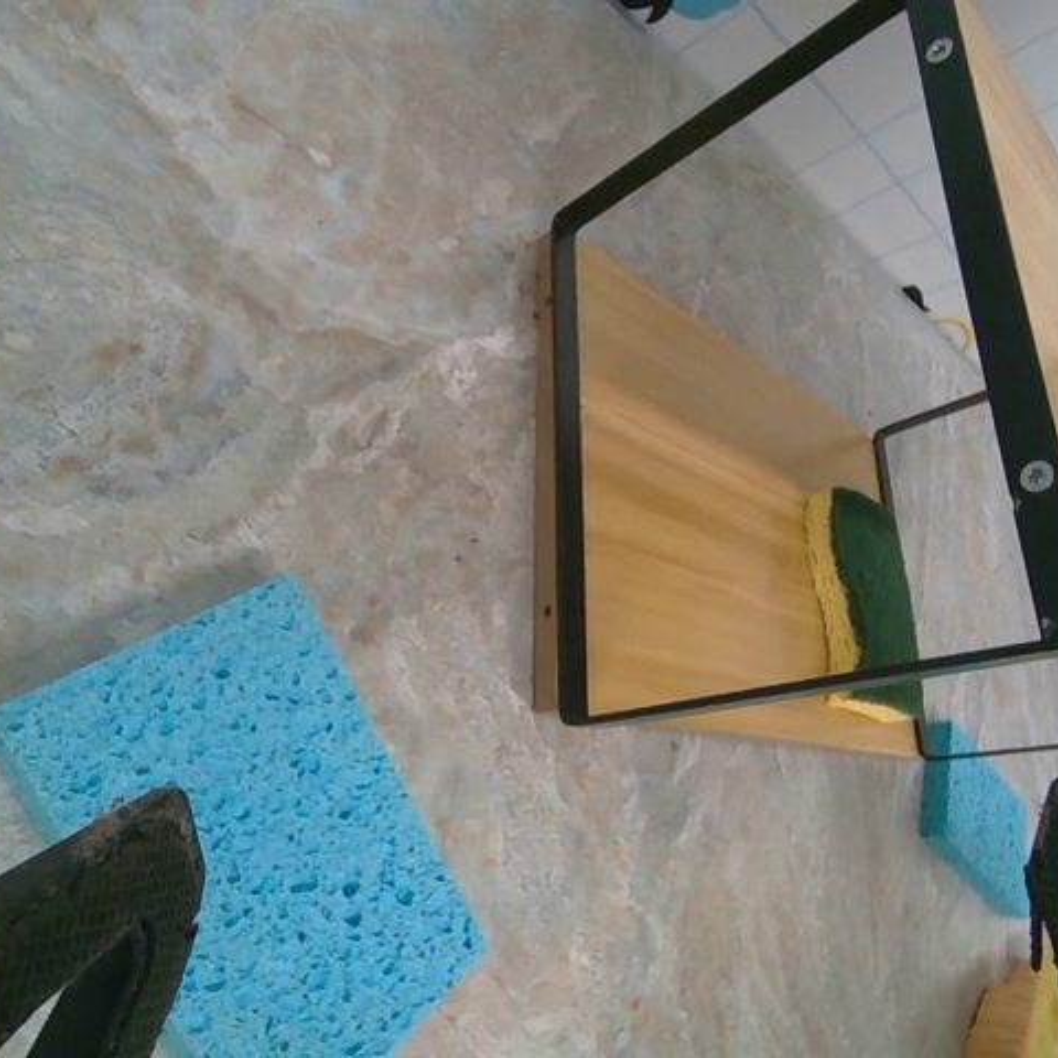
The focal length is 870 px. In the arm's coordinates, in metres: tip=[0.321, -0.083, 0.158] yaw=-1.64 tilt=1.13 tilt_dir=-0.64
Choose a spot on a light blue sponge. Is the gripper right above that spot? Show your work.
Light blue sponge: at (338, 931)
Where the gripper would land: (100, 857)
Gap right in the image ≈ 0.053 m
Gap up in the image ≈ -0.016 m
Image right, in the arm's axes = (cos(yaw), sin(yaw)) = (cos(-1.64), sin(-1.64)) = (-0.069, -0.998)
Image up, in the arm's axes = (-sin(yaw), cos(yaw)) = (0.998, -0.069)
Move = gap right × image right + gap up × image up = 0.053 × (-0.069, -0.998) + (-0.016) × (0.998, -0.069) = (-0.020, -0.052) m
Target = tip + move = (0.321, -0.083) + (-0.020, -0.052) = (0.301, -0.135) m
Distance to move = √((-0.020)² + (-0.052)²) = 0.056 m
Lined up (within 0.02 m)? 0.056 ≥ 0.02, so no
